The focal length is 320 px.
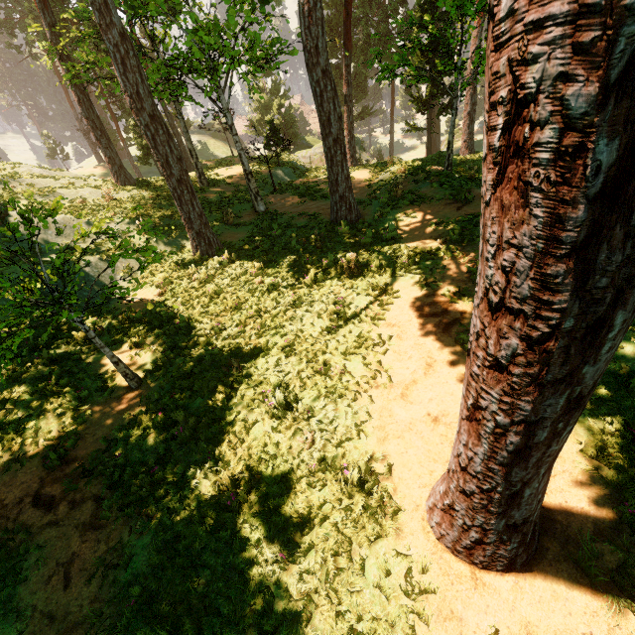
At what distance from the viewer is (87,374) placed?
8992mm

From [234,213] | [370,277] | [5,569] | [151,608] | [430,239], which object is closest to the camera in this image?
[151,608]

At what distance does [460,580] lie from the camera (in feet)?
13.8

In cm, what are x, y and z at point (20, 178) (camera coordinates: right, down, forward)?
(-1734, -814, 1853)

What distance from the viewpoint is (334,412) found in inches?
264

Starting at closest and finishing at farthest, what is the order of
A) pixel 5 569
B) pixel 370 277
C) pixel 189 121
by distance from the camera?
1. pixel 5 569
2. pixel 370 277
3. pixel 189 121

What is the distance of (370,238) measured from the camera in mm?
12094

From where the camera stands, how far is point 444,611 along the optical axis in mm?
4000

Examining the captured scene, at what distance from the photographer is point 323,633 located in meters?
4.08

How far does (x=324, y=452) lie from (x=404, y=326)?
3895mm

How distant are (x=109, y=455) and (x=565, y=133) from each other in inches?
339

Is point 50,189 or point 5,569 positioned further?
point 50,189

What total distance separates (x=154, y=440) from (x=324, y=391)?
3.96 metres

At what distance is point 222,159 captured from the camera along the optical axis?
32719 mm

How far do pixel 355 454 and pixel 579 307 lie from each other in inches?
196

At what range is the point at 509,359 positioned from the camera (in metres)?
2.13

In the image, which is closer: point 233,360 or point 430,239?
point 233,360

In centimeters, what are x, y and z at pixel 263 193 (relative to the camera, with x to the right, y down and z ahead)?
(-372, -849, 2183)

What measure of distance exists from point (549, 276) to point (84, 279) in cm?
1529

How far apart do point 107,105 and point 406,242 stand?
43.5 m

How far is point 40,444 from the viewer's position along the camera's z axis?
24.2 feet

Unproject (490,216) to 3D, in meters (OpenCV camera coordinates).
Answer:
(0.97, -0.56, 1.78)

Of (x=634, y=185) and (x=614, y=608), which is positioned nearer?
(x=634, y=185)
